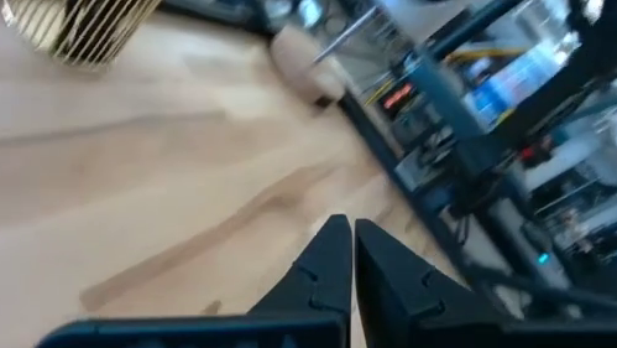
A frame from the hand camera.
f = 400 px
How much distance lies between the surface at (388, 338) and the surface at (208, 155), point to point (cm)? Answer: 29.6 cm.
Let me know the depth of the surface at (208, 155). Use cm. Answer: 34.7 cm.
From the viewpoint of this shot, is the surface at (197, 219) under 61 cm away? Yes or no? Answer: Yes.
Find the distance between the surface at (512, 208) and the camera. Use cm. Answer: 105.6 cm.
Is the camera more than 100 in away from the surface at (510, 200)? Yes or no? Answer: No.
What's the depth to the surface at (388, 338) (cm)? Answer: 7.3 cm.
